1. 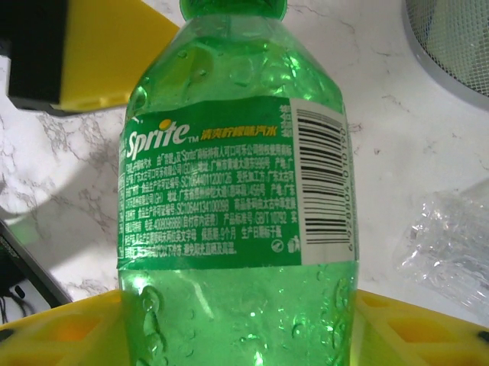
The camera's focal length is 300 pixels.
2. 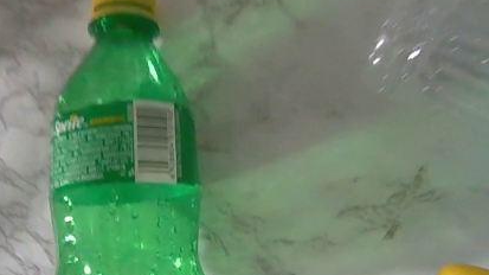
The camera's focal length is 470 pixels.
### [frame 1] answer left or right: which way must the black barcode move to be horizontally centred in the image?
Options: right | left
left

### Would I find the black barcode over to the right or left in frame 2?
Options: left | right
left

